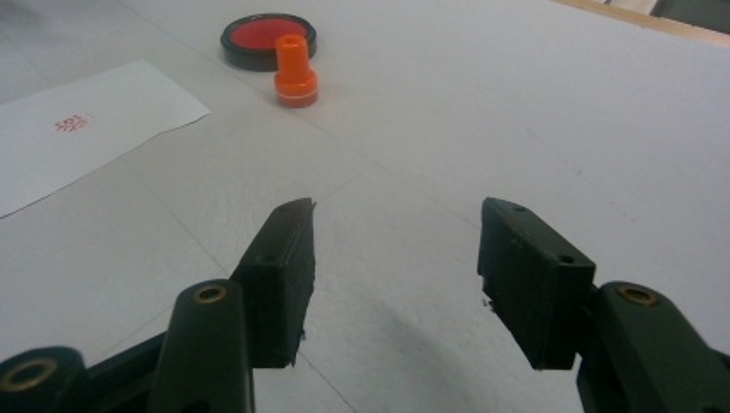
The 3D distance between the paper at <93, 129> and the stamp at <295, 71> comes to 0.121 metres.
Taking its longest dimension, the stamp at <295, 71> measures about 0.042 metres.
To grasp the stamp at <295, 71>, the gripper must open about 0.021 metres.
